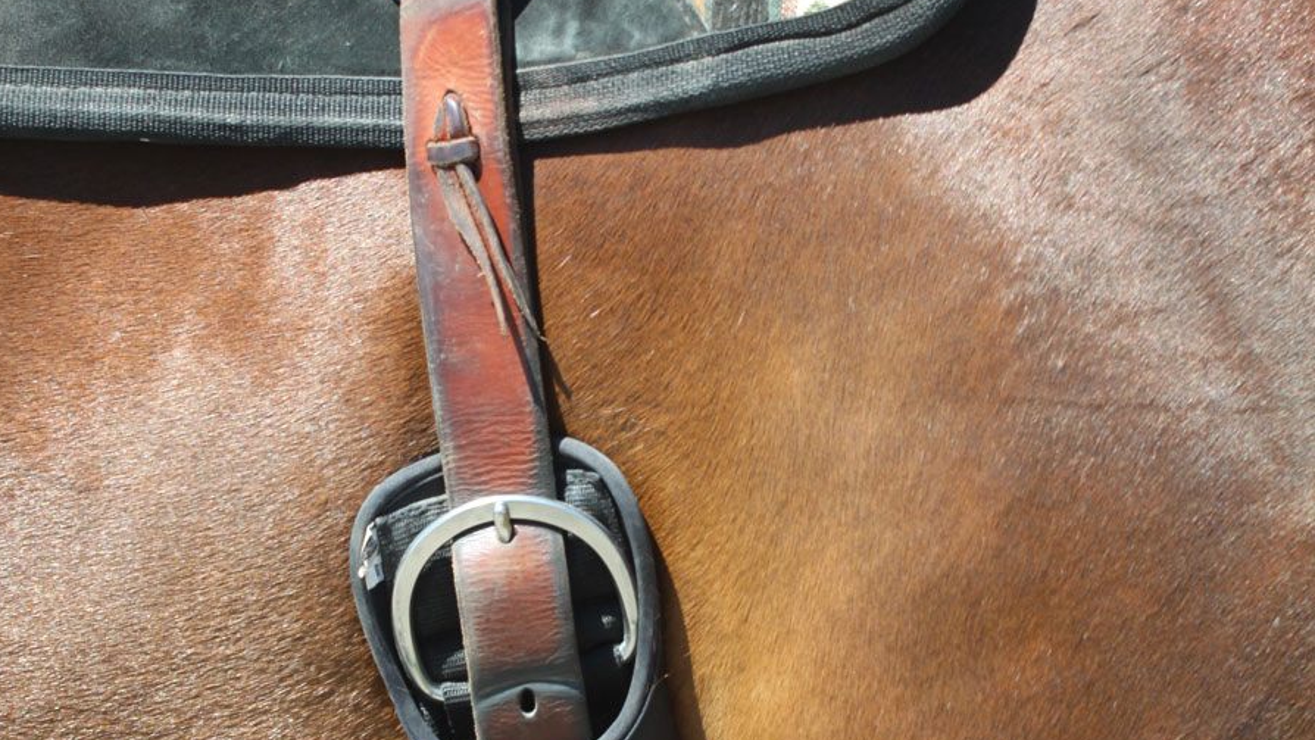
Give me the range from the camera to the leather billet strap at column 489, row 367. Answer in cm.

82.4 centimetres.

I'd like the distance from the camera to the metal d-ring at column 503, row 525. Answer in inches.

32.5 inches.

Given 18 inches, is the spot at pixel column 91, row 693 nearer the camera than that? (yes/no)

No.

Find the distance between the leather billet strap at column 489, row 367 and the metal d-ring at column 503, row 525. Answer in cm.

6.3 centimetres.

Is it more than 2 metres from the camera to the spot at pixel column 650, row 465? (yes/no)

No.

